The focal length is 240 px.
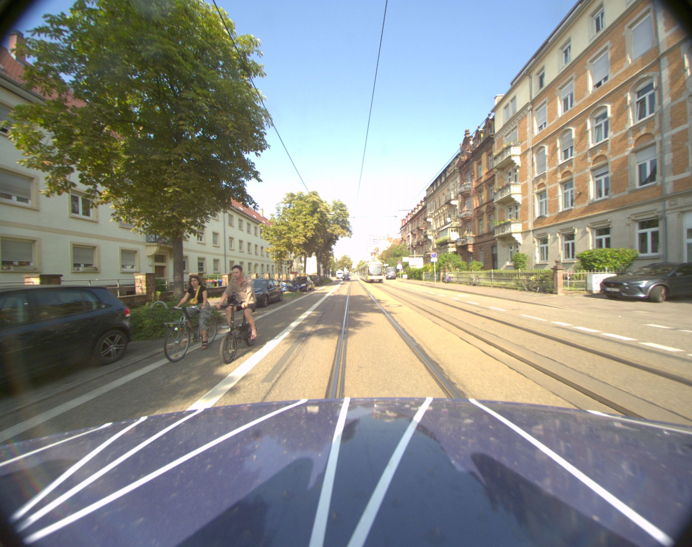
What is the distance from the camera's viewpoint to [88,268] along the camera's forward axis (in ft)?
46.2

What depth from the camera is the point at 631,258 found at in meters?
12.6

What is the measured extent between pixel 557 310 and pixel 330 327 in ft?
29.9

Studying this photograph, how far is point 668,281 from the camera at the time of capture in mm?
9459

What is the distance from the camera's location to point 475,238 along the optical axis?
32.9m

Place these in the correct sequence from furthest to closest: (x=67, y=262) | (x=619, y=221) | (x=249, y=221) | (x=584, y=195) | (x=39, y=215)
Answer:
(x=249, y=221)
(x=584, y=195)
(x=619, y=221)
(x=67, y=262)
(x=39, y=215)

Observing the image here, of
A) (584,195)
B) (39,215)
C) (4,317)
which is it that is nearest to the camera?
(4,317)

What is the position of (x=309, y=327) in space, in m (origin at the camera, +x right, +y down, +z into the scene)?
(-1.19, 1.61, 7.61)

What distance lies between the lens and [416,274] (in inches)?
1603

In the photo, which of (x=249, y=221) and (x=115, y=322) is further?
(x=249, y=221)

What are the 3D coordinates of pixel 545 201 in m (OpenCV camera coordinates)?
(17.34, -6.54, 21.28)

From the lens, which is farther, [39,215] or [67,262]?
[67,262]

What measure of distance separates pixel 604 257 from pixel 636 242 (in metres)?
4.15

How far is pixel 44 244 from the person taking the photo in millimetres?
12059

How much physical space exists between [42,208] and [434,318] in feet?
62.6

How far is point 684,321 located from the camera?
23.8 ft

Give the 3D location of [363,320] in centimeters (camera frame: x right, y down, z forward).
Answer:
(56, 152, 845)

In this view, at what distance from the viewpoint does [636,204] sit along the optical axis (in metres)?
14.2

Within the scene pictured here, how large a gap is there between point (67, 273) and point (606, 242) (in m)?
32.6

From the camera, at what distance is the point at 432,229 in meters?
49.8

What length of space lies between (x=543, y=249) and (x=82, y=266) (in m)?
34.0

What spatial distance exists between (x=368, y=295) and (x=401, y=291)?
3.55 meters
